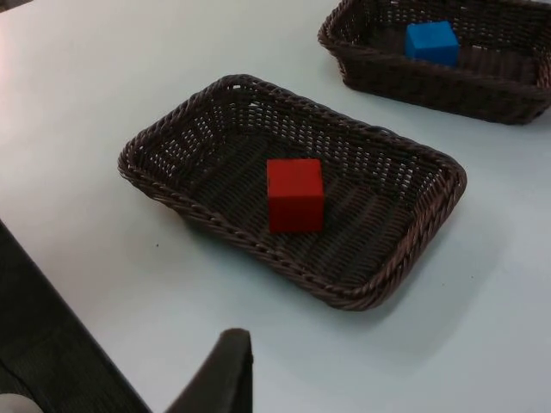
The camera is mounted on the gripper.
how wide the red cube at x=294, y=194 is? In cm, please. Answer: about 4.9 cm
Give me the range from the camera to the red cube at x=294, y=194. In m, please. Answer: about 0.461 m
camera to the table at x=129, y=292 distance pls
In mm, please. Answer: about 472 mm
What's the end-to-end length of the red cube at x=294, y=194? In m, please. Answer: about 0.069 m
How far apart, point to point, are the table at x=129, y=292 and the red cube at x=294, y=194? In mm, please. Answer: about 172 mm
